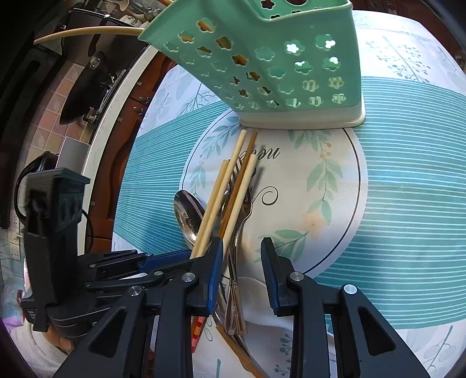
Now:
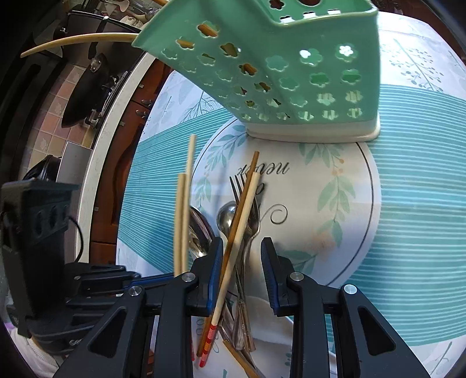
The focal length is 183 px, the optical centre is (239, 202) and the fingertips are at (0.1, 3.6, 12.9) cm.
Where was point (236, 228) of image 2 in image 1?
[231, 212]
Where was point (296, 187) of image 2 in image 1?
[287, 170]
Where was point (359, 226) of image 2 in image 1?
[348, 204]
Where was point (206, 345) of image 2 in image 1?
[196, 329]
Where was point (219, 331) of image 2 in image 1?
[212, 317]
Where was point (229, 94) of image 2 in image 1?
[223, 84]
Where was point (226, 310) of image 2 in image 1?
[219, 295]
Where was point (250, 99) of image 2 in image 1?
[242, 87]
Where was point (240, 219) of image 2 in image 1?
[234, 204]
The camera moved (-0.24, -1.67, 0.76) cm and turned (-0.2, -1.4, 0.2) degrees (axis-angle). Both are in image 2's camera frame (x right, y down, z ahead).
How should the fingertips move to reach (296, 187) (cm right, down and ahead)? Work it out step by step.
Same point in image 1: (287, 170)
Lens distortion: small
With the camera's turn undone = (287, 170) rotated by (0.2, 1.4, -0.2) degrees = (292, 169)
Shift in y = 169 - 187 = -18 px
Pixels from centre = 169 - 202 = -33 px
Depth = (focal length * move down - pixels from centre * move ahead) / shift = (183 * (-1.67) - (-33) * 0.76) / (-18) = (-305.61 - (-25.08)) / (-18) = -280.53 / (-18) = 15.6 cm
Right of the camera: about 5.1 cm
Down from the camera: about -1.3 cm
From the fingertips = (right, down, depth) - fingertips = (5.1, -1.3, 15.6) - (0.1, 3.6, 12.9) = (5.0, -4.9, 2.7) cm
Between the fingers? no
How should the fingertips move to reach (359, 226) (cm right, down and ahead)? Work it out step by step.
Same point in image 1: (348, 204)
Lens distortion: too large to triangulate
Depth: about 11.3 cm
Right of the camera: about 8.9 cm
Down from the camera: about 1.8 cm
From the fingertips = (right, down, depth) - fingertips = (8.9, 1.8, 11.3) - (0.1, 3.6, 12.9) = (8.8, -1.8, -1.6) cm
Between the fingers? no
